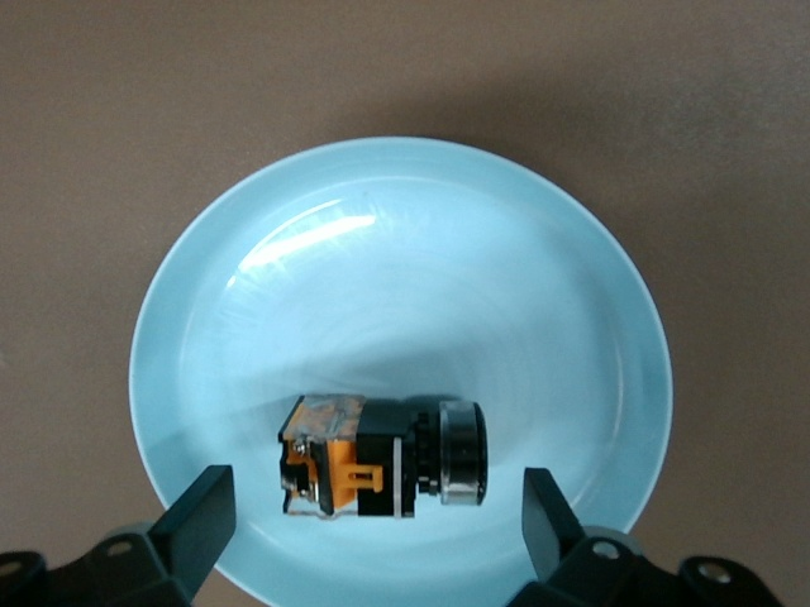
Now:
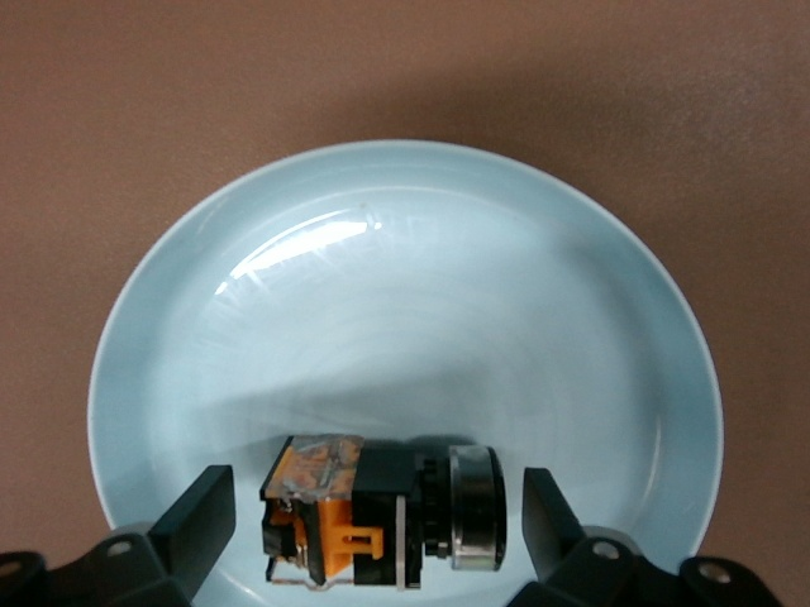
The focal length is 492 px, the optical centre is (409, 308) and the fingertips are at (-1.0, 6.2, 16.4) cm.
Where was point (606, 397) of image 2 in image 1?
[576, 360]
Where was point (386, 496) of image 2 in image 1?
[385, 438]
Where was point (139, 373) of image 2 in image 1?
[172, 342]
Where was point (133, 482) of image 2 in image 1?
[168, 441]
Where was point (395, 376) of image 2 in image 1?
[393, 342]
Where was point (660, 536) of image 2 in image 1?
[622, 478]
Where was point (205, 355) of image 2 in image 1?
[228, 325]
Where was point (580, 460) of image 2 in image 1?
[553, 414]
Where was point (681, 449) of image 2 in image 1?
[639, 407]
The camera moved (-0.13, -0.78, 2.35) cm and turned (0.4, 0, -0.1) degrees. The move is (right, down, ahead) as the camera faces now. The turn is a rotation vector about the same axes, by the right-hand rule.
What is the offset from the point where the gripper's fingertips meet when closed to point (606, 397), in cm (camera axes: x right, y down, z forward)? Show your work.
Same point in image 1: (576, 360)
Lens distortion: small
Without the rotation = (576, 360) rotated by (-0.4, 0, 0.1) degrees = (576, 364)
Disparity in y = 364 - 397 = -33 px
Pixels from centre = 364 - 308 = 56 px
Depth = (focal length × move down - pixels from centre × move ahead) / disparity = (492 × (-0.78) - 56 × 2.35) / (-33) = (-383.76 - 131.6) / (-33) = -515.36 / (-33) = 15.6 cm
Right of the camera = (x - centre x) × depth / focal length = (606 - 409) × 15.6 / 492 = 6.2 cm
Down from the camera = (y - centre y) × depth / focal length = (397 - 308) × 15.6 / 492 = 2.8 cm
From the fingertips = (right, down, depth) - fingertips = (6.2, 2.8, 15.6) - (-1.0, 6.2, 16.4) = (7.2, -3.4, -0.8) cm
Between the fingers? no
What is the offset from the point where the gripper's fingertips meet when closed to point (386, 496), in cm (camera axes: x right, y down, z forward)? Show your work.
Same point in image 1: (385, 438)
Lens distortion: small
Without the rotation = (385, 438) rotated by (-0.4, 0, 0.1) degrees = (385, 442)
Disparity in y = 442 - 496 = -54 px
Pixels from centre = 442 - 308 = 134 px
Depth = (focal length × move down - pixels from centre × move ahead) / disparity = (492 × (-0.78) - 134 × 2.35) / (-54) = (-383.76 - 314.9) / (-54) = -698.66 / (-54) = 12.9 cm
Right of the camera = (x - centre x) × depth / focal length = (386 - 409) × 12.9 / 492 = -0.6 cm
Down from the camera = (y - centre y) × depth / focal length = (496 - 308) × 12.9 / 492 = 4.9 cm
From the fingertips = (right, down, depth) - fingertips = (-0.6, 4.9, 12.9) - (-1.0, 6.2, 16.4) = (0.4, -1.3, -3.5) cm
Between the fingers? maybe
